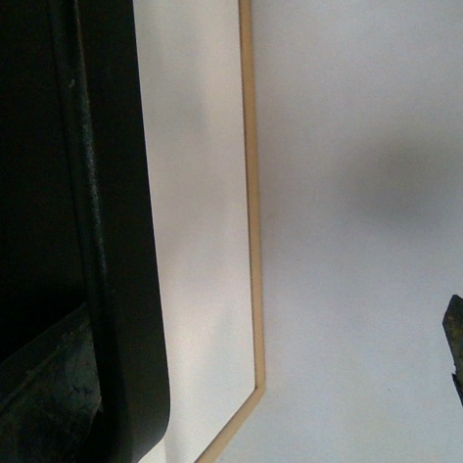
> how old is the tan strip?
Can't tell its age from a photo.
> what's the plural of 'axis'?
Axes
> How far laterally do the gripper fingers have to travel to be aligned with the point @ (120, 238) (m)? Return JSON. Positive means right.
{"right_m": -0.034}
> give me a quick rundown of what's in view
A large black object with a rounded corner fills the left side. Next to it are pale, plain surfaces with a thin tan strip running down and bending near the bottom. A small dark jagged piece pokes in at the right edge.
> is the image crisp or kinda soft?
Soft and a bit grainy
